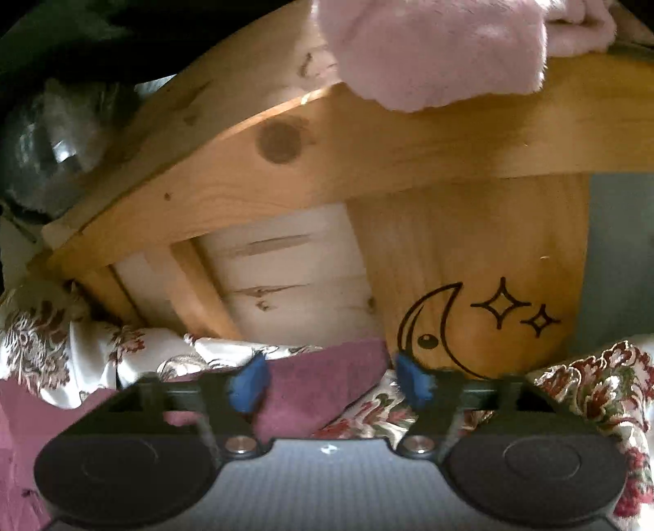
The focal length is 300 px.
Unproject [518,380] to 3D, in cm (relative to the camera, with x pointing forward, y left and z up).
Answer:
(7.9, -5.9, -3.1)

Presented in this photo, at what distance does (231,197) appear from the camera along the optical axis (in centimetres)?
15.8

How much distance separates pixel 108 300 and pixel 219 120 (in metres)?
0.308

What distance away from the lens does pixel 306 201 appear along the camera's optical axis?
145mm

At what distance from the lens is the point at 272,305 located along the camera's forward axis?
0.741 feet

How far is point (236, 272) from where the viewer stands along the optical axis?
0.702 feet

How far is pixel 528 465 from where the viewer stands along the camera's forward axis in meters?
0.041

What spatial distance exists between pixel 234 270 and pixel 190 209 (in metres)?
0.058

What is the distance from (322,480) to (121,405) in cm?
6.1

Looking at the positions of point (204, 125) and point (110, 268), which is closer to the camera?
point (204, 125)

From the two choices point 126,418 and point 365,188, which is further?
point 365,188

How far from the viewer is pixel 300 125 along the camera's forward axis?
0.122m

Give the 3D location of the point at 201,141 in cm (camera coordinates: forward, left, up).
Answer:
(15.0, 7.5, 8.2)

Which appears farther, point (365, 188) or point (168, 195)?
point (168, 195)

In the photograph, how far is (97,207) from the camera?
201 millimetres

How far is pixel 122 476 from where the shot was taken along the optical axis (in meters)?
0.037

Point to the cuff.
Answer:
[323, 380]

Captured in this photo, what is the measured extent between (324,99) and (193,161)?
0.084m
